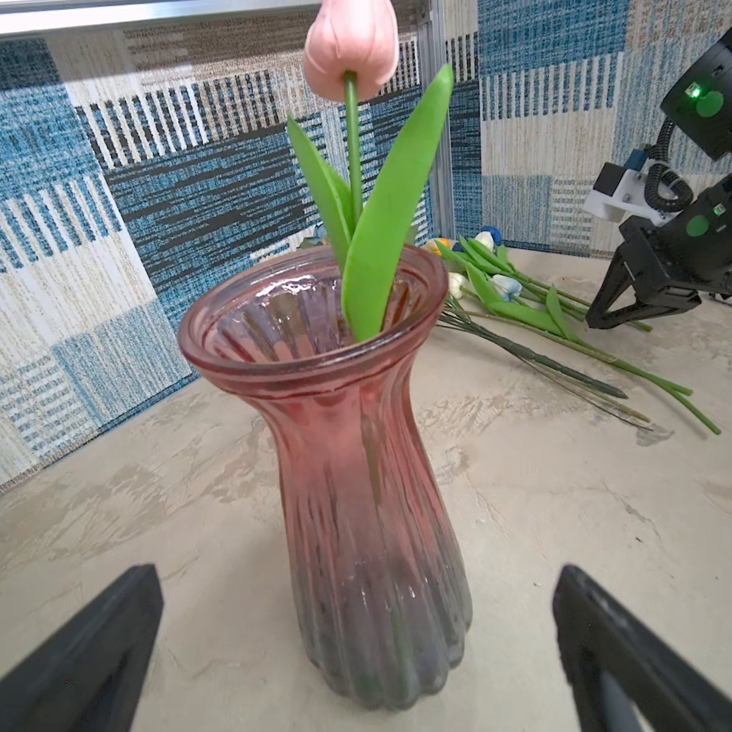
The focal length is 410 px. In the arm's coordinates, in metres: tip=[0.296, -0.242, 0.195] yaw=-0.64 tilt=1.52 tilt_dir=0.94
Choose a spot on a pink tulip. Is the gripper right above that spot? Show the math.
Pink tulip: pixel (352, 39)
Going straight down, the gripper lands: below the picture
Error right in the picture ≈ 0.019 m
Error up in the picture ≈ 0.124 m
Picture right, in the arm's axes = (cos(yaw), sin(yaw)) = (cos(-0.64), sin(-0.64)) = (0.802, -0.597)
Picture up, in the arm's axes = (-sin(yaw), cos(yaw)) = (0.597, 0.802)
Move = error right × picture right + error up × picture up = 0.019 × (0.802, -0.597) + 0.124 × (0.597, 0.802) = (0.089, 0.088) m
Goal = tip + move = (0.296, -0.242) + (0.089, 0.088) = (0.385, -0.154) m
Distance to move = √(0.089² + 0.088²) = 0.125 m
Lined up (within 0.02 m)? 0.125 ≥ 0.02, so no
